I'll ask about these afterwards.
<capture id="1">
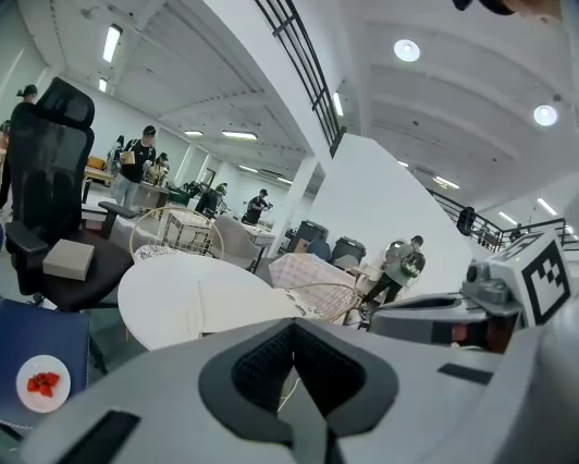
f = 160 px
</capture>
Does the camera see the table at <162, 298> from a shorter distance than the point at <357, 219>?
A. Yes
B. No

A. Yes

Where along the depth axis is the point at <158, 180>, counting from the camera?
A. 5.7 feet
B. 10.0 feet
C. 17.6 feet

B. 10.0 feet

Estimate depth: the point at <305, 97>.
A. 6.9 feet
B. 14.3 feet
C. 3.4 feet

A. 6.9 feet

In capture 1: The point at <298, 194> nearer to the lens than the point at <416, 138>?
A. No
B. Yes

B. Yes

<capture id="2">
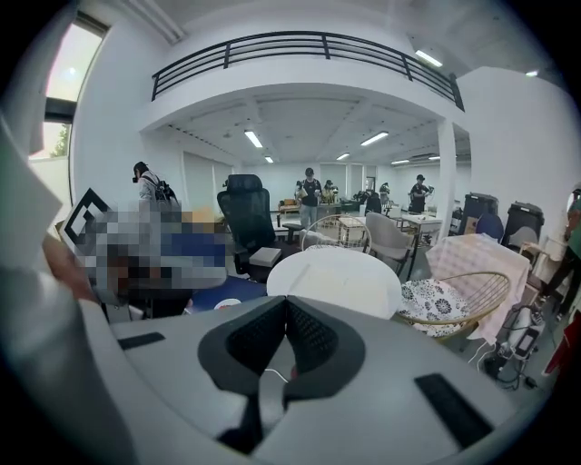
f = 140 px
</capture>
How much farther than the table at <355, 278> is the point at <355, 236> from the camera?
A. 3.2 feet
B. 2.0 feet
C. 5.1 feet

C. 5.1 feet

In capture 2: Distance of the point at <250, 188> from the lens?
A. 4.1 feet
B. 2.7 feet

A. 4.1 feet

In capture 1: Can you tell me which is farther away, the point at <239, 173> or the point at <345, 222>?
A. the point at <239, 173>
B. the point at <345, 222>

A. the point at <239, 173>

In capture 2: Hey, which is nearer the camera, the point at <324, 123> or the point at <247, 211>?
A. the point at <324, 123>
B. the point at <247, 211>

B. the point at <247, 211>

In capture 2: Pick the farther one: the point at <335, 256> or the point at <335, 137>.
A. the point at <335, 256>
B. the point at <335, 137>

B. the point at <335, 137>

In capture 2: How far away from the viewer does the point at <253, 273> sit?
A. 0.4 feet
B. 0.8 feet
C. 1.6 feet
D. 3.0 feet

D. 3.0 feet

